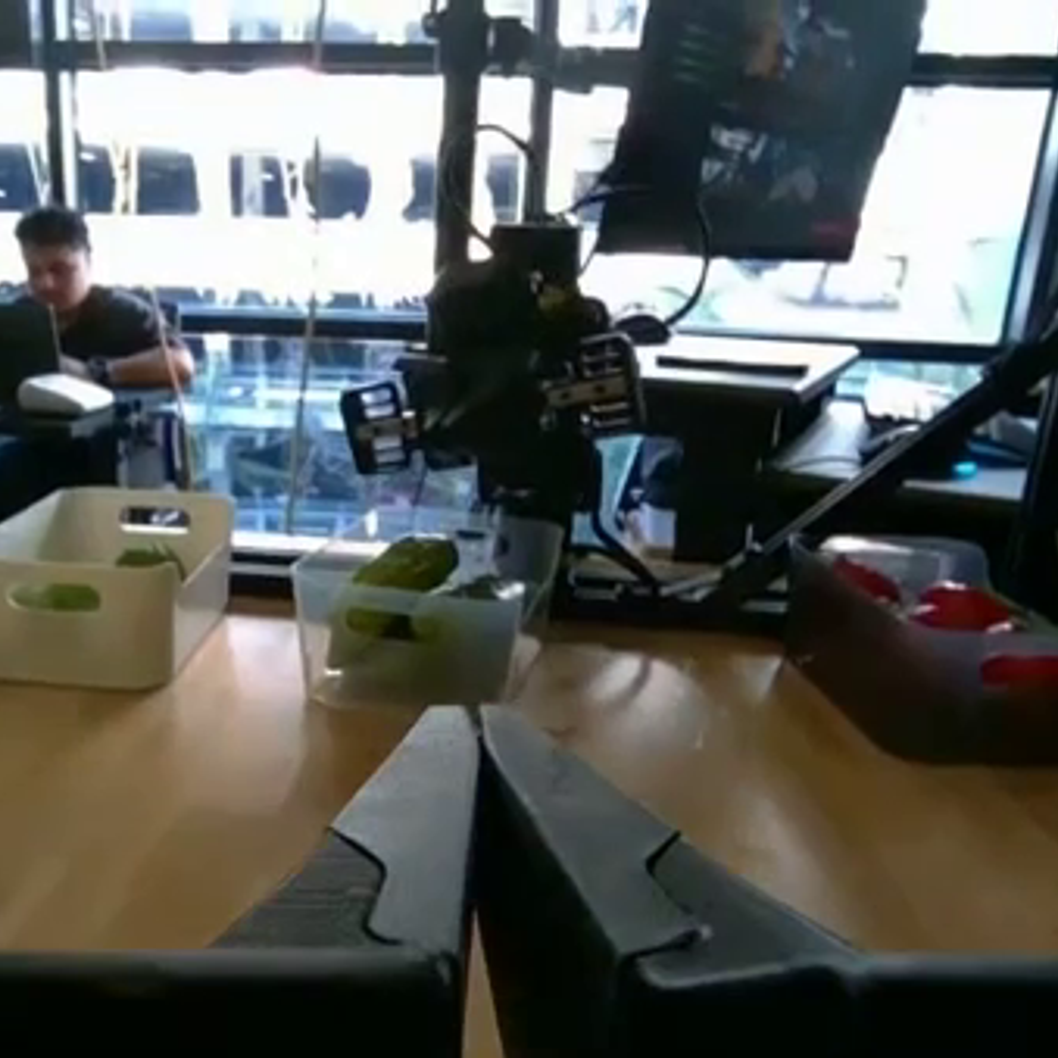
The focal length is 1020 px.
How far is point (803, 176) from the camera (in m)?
1.211
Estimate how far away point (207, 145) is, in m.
3.094
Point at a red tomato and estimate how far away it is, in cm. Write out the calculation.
Position in the image: (956, 607)
Endpoints: (920, 604), (1010, 612)
Apparent span = sqrt((1010 - 920)^2 + (612 - 604)^2) = 90 px
Real span: about 5.7 cm
Distance from the camera = focal length * real span / apparent span = 1020 * 5.7 / 90 = 64.6 cm
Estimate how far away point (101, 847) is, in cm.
46.1
